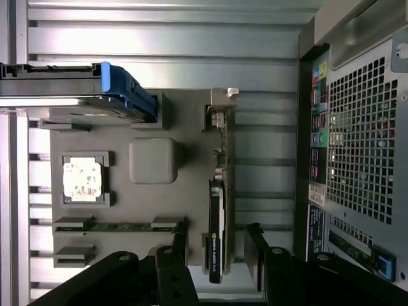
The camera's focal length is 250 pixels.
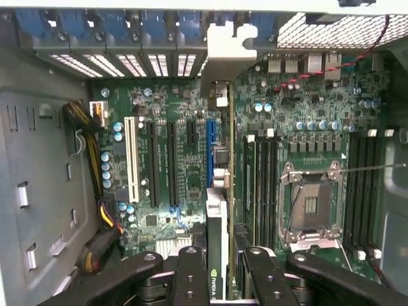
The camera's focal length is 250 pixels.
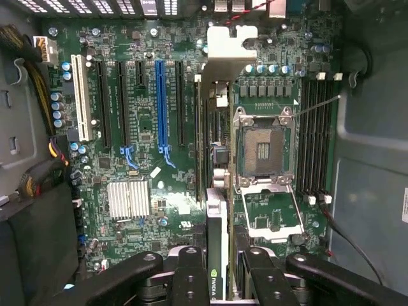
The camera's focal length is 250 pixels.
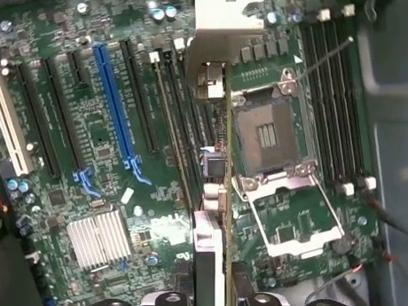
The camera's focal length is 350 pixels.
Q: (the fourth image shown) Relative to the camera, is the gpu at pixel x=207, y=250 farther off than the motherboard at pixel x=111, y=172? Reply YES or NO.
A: NO
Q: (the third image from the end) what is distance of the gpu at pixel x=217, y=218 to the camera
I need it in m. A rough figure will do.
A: 0.13 metres
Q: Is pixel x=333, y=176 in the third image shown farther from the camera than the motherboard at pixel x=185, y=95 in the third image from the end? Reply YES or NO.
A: YES
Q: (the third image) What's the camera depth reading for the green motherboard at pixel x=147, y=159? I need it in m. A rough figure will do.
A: 0.28 metres
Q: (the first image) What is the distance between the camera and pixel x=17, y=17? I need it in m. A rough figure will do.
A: 0.30 metres
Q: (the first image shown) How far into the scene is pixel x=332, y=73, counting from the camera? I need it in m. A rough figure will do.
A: 0.23 metres
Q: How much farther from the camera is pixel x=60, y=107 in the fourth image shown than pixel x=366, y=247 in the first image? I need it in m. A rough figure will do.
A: 0.08 metres
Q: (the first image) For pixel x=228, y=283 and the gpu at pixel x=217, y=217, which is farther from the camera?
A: pixel x=228, y=283
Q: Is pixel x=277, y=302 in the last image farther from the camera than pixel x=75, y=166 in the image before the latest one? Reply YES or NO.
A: NO
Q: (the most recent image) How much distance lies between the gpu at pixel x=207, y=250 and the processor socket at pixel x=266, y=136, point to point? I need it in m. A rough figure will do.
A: 0.18 metres
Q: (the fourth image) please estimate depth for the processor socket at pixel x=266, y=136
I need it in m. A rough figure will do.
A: 0.30 metres
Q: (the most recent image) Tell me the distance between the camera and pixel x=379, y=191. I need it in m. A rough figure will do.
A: 0.32 metres
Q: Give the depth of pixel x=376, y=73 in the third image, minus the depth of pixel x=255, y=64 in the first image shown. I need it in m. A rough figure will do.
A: -0.05 metres
